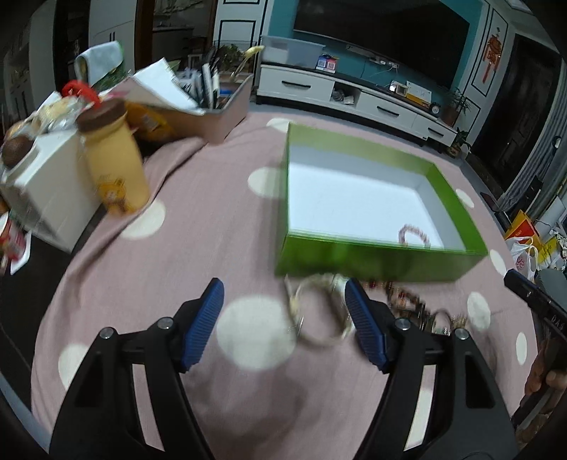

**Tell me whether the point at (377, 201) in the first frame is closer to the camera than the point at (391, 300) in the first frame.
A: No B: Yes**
A

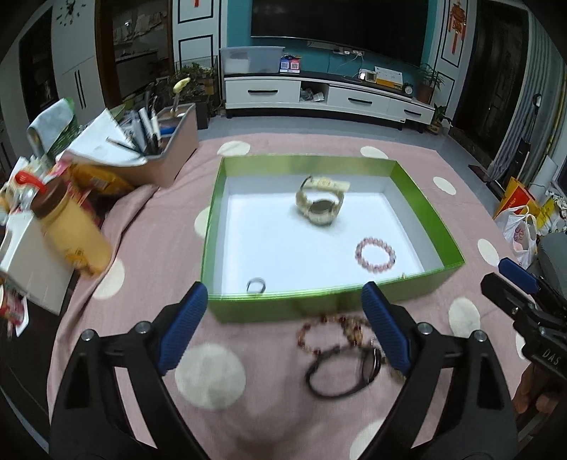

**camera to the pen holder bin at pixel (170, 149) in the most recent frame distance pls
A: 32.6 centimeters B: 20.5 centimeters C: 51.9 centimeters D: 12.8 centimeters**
A

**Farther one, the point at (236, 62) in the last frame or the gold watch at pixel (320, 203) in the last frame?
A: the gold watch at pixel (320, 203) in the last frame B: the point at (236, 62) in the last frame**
B

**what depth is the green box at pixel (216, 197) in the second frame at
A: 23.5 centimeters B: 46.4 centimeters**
A

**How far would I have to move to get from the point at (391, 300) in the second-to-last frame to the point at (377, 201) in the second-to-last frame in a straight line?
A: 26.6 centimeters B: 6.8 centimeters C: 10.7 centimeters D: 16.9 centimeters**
D

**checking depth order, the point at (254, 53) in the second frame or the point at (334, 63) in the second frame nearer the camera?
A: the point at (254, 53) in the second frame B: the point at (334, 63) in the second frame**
A

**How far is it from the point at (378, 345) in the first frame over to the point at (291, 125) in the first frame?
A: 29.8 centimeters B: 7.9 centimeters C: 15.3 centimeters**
A

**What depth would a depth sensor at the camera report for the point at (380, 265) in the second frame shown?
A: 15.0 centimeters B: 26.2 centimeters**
B

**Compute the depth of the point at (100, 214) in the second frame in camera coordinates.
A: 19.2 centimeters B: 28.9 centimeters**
B

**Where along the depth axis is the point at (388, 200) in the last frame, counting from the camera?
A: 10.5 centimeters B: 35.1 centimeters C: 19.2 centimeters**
B

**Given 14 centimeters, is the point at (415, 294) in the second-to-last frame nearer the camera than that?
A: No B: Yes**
A

